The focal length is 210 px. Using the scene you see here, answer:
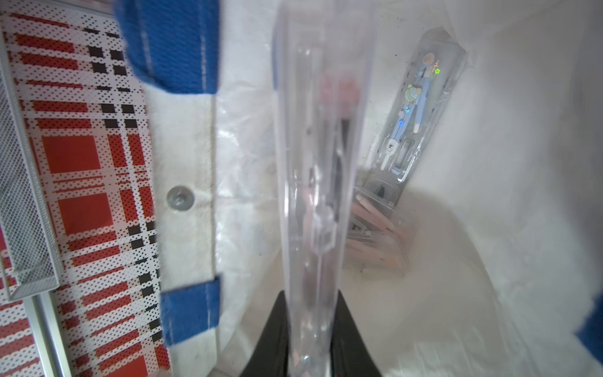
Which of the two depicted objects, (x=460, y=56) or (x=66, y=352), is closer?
(x=460, y=56)

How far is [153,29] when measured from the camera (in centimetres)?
8.4

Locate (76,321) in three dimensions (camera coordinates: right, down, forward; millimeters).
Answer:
(-462, 258, 433)

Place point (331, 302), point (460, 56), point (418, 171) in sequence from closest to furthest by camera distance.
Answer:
point (331, 302), point (460, 56), point (418, 171)

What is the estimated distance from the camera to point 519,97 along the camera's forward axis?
0.579ft

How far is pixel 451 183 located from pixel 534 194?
2.36 inches

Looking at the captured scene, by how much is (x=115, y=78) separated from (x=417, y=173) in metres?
0.620

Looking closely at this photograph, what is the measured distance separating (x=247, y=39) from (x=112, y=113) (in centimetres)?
54.4

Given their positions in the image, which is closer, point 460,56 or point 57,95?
point 460,56

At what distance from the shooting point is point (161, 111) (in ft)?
0.316

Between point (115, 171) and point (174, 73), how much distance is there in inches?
20.39

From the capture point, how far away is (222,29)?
3.68 inches

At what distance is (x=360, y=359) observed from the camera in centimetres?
6.1

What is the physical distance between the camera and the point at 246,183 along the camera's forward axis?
0.118 meters

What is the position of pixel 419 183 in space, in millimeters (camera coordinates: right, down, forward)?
(136, -4, 244)

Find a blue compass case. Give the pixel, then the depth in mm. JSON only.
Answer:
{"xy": [419, 107], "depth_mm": 231}

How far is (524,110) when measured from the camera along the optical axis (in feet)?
0.576

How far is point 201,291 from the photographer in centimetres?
13.4
